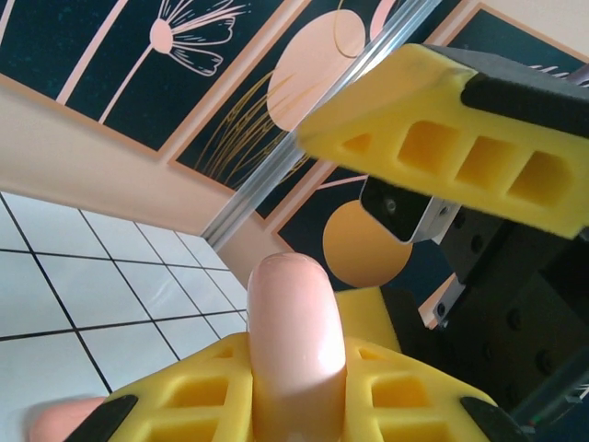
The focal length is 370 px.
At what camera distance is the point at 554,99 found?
0.064 meters

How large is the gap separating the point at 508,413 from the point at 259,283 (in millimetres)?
88

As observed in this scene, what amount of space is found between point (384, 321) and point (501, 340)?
4.2cm

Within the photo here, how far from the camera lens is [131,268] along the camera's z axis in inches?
18.53

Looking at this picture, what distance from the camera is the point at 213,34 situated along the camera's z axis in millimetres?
492

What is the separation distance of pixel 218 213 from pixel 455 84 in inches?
30.09

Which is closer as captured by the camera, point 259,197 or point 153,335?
point 153,335

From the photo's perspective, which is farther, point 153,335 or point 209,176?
point 209,176

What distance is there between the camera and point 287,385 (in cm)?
6.6

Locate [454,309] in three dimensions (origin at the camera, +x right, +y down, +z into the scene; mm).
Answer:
(67, 36, 151)

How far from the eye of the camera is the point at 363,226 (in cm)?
73.3

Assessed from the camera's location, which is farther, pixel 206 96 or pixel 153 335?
pixel 206 96

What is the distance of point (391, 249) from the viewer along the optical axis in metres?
0.707

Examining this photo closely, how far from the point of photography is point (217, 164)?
0.688m

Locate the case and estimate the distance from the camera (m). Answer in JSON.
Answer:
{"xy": [287, 332], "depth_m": 0.070}

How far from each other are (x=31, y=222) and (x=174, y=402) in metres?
0.427

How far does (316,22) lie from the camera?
60.9 centimetres

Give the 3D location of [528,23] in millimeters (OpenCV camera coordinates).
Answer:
(447, -377, 682)
